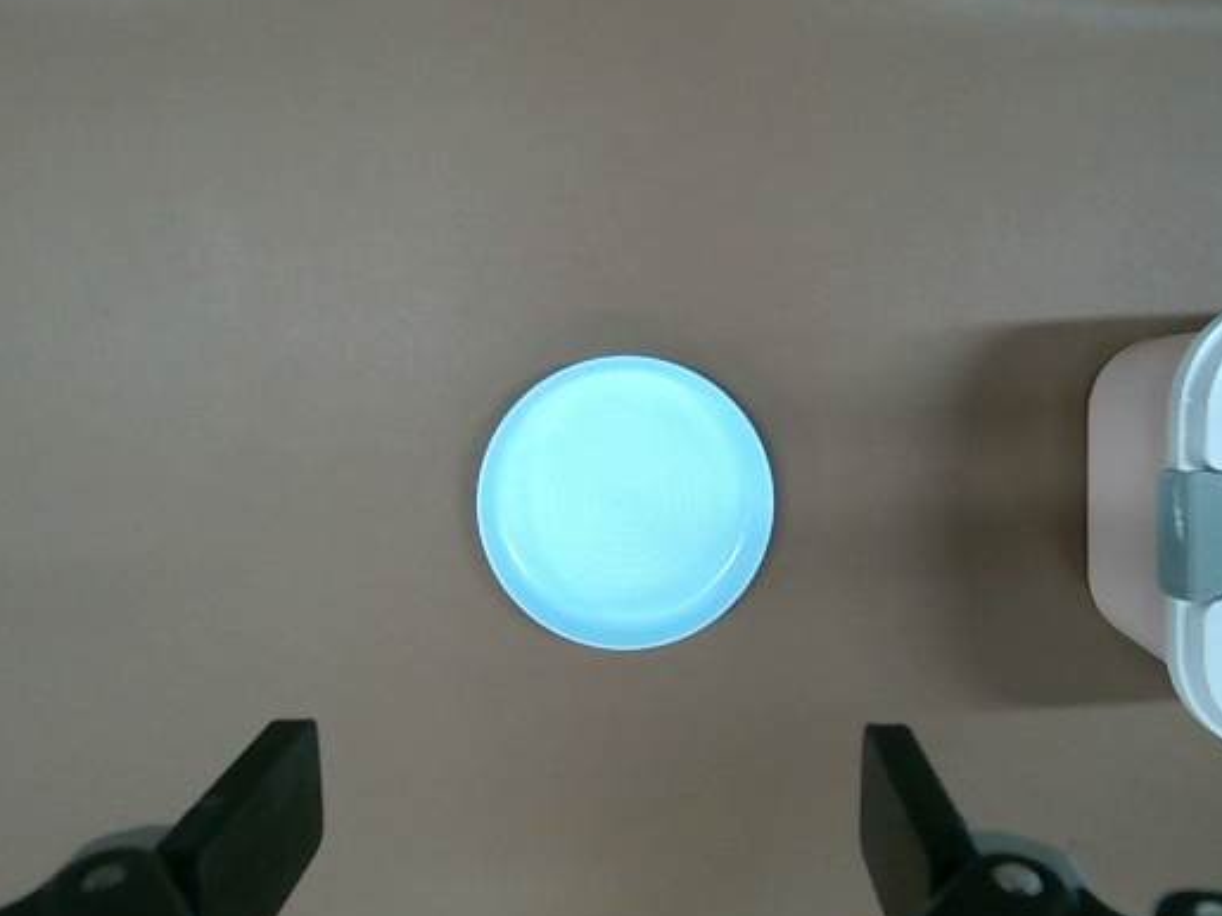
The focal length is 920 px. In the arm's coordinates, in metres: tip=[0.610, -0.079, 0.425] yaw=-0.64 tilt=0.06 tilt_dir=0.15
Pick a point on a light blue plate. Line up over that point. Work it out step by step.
Light blue plate: pixel (627, 475)
Spot straight below the gripper: (604, 497)
Error right in the picture ~ 0.016 m
Error up in the picture ~ 0.013 m
Picture right, in the arm's axes = (cos(yaw), sin(yaw)) = (cos(-0.64), sin(-0.64)) = (0.802, -0.597)
Picture up, in the arm's axes = (-sin(yaw), cos(yaw)) = (0.597, 0.802)
Move = error right * picture right + error up * picture up = 0.016 * (0.802, -0.597) + 0.013 * (0.597, 0.802) = (0.021, 0.001) m
Target = tip + move = (0.610, -0.079) + (0.021, 0.001) = (0.631, -0.078) m
Distance to move = sqrt(0.021**2 + 0.001**2) = 0.021 m
Lined up to begin with (within 0.02 m)? 0.021 >= 0.02, so no
